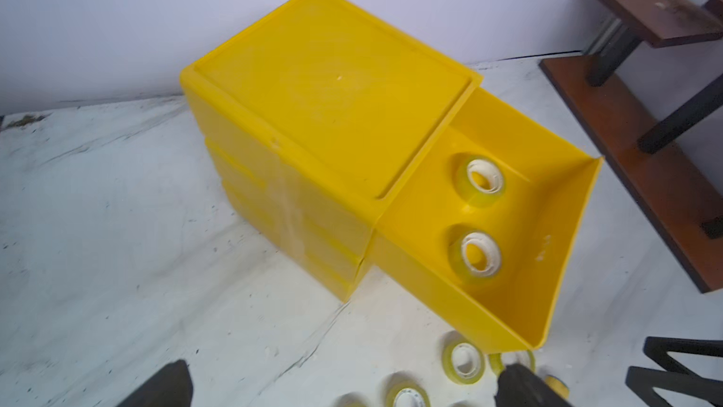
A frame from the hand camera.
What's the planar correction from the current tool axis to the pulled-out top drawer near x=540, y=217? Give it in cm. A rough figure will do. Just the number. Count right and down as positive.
[19, 7]
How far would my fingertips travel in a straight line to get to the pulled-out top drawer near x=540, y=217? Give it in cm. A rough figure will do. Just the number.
29
